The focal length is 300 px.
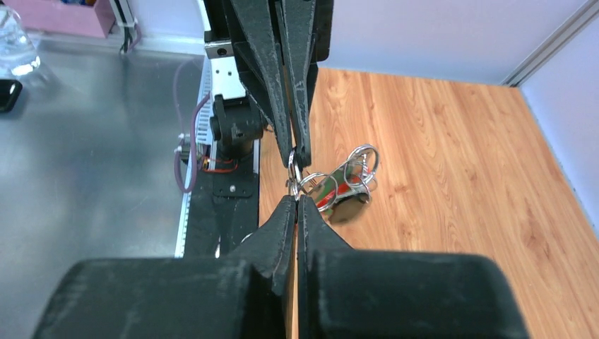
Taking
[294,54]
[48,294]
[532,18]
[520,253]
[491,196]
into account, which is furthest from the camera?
[532,18]

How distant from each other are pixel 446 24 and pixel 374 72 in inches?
7.86

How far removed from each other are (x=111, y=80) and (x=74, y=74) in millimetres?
73

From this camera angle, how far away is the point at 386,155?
64.4 cm

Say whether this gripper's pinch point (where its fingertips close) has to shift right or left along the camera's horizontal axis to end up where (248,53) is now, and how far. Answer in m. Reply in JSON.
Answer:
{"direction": "left", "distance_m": 0.020}

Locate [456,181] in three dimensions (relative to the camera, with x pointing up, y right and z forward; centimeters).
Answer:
(-2.8, 34.1, 64.1)

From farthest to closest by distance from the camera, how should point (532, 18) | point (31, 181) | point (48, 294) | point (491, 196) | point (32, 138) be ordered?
1. point (532, 18)
2. point (491, 196)
3. point (32, 138)
4. point (31, 181)
5. point (48, 294)

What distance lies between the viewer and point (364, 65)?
80.3 centimetres

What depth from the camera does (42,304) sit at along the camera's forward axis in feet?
1.375

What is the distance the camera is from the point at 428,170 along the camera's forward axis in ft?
2.109

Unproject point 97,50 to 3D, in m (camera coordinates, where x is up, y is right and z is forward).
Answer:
(0.255, -0.434, 0.653)

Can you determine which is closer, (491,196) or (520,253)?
(520,253)

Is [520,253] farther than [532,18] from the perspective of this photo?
No

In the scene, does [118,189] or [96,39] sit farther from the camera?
[96,39]

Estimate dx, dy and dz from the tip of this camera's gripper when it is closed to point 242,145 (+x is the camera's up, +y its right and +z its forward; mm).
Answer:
(57, -86, 370)

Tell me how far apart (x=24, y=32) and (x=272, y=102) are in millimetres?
712

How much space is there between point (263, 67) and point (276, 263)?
10.1 cm

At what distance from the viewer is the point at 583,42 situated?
0.697 metres

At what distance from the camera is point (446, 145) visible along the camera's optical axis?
0.686m

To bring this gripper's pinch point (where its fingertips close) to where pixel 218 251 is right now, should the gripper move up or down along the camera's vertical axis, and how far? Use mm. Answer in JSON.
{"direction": "down", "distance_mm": 118}

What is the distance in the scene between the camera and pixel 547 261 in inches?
22.96

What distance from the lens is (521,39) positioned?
0.748 m

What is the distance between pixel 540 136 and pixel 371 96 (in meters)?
0.442

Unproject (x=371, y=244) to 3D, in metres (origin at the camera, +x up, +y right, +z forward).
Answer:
(-0.138, 0.134, 0.542)

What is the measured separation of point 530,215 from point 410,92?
0.374 metres

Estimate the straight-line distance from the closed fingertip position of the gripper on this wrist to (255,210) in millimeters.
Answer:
397

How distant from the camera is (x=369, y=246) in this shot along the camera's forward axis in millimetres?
540
